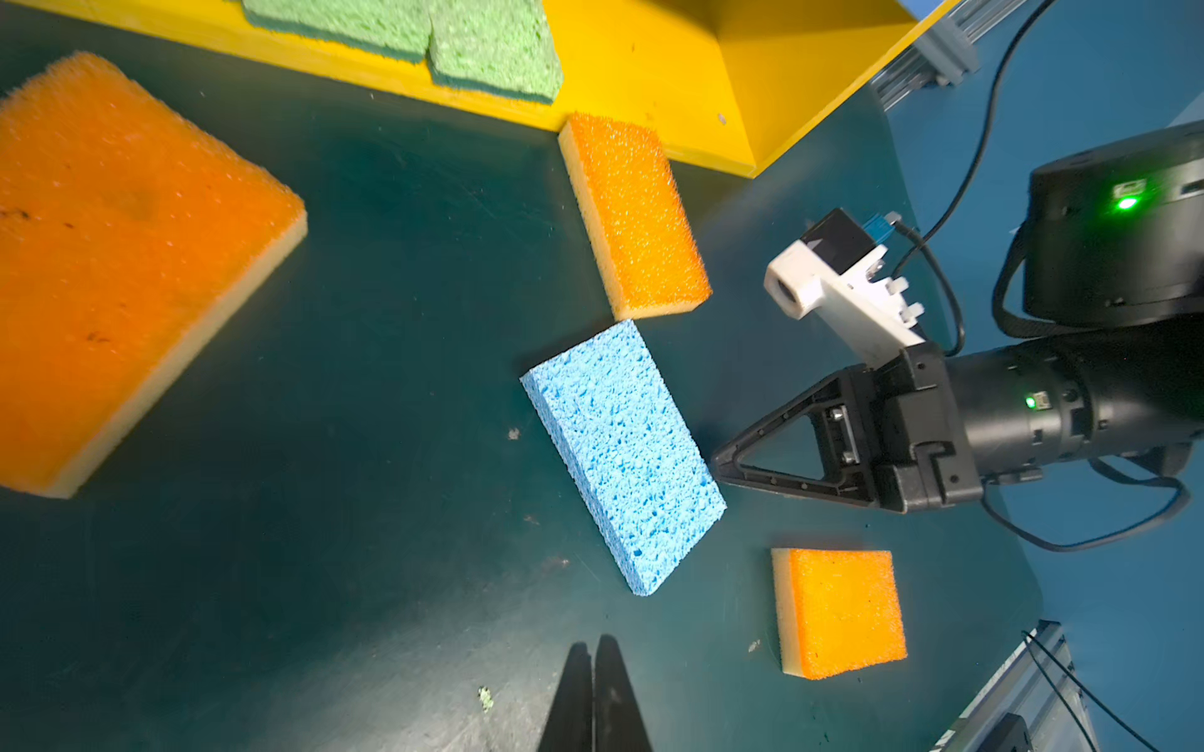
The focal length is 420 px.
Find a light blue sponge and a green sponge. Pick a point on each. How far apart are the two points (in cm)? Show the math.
Light blue sponge: pixel (599, 395), depth ≈ 21.5 cm
Green sponge: pixel (491, 40), depth ≈ 20.6 cm
Gap in the image plane ≈ 17.1 cm
Depth gap = 21.5 - 20.6 = 0.9 cm
Straight-line distance = √(gap in the image plane² + depth gap²) = √(17.1² + 0.9²) = 17.1 cm
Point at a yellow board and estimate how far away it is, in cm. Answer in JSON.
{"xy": [729, 74], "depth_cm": 35.6}
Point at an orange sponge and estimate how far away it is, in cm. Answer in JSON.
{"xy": [148, 228], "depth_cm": 13.3}
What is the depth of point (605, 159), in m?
0.247
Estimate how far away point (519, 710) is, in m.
0.177
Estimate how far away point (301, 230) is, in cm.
16.6
